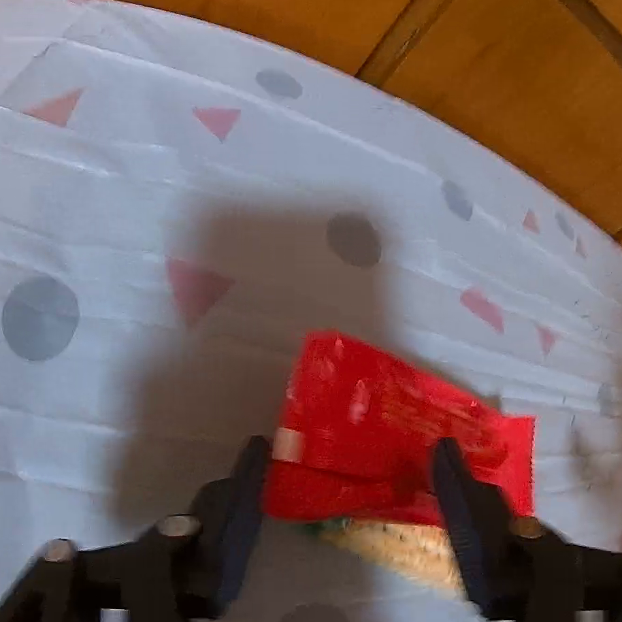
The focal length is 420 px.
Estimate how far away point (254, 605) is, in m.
0.113
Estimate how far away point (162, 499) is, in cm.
11.3
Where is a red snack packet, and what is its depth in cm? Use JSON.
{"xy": [366, 417], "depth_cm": 12.7}
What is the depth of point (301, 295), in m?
0.170
